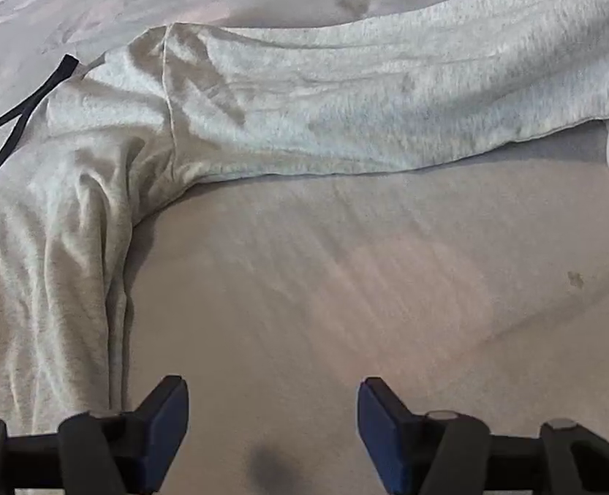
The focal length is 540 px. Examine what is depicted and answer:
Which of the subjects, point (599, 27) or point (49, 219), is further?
point (49, 219)

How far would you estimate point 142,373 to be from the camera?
220 mm

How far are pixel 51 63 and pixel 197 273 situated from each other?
37.3 centimetres

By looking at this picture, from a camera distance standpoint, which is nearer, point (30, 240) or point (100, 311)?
point (100, 311)

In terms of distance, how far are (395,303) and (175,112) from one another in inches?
7.50

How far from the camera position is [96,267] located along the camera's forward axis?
245 mm

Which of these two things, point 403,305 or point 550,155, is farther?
point 550,155

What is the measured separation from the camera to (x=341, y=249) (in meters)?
0.234

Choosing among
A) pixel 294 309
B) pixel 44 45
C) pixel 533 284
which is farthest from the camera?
pixel 44 45

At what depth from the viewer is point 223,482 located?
7.10 inches

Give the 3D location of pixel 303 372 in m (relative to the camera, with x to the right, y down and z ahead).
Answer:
(0.000, 0.047, 0.202)

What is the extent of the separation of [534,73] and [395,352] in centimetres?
13.0

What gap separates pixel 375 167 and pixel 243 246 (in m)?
0.072

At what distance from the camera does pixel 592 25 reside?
0.190 metres

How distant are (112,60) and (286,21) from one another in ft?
0.440

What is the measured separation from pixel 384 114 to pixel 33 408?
8.30 inches

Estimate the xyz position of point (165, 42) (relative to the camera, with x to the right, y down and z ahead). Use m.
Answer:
(-0.099, -0.149, 0.370)

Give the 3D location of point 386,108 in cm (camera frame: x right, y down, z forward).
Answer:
(3.7, -6.3, 24.2)

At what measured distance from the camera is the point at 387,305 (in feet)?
0.691

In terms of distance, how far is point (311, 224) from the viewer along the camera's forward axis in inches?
9.77

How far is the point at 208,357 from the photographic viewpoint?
21.8cm

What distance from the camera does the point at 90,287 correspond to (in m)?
0.236

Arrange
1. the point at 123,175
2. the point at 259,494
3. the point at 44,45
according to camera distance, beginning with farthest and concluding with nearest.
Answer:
the point at 44,45
the point at 123,175
the point at 259,494
